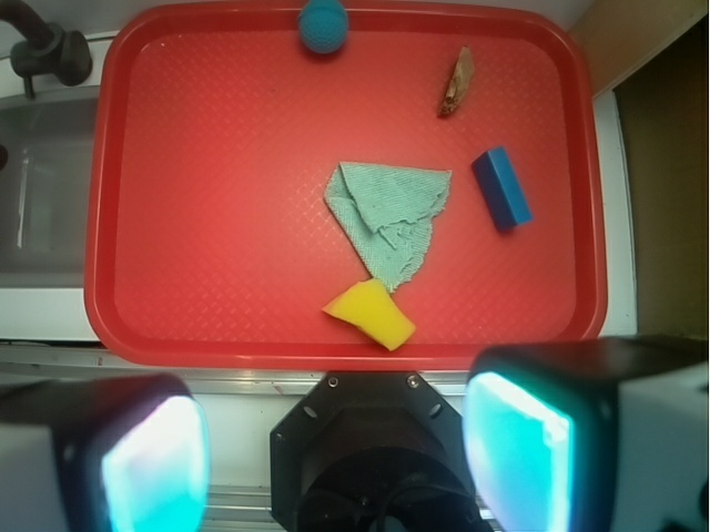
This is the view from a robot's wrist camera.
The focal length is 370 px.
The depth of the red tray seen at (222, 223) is 307 mm.
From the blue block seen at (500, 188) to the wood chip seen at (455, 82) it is 99 mm.
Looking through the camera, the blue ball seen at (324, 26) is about 291 mm away.
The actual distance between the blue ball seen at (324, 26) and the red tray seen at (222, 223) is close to 183 mm.
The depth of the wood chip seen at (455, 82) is 300 mm.
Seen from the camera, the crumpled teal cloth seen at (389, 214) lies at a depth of 299 mm.
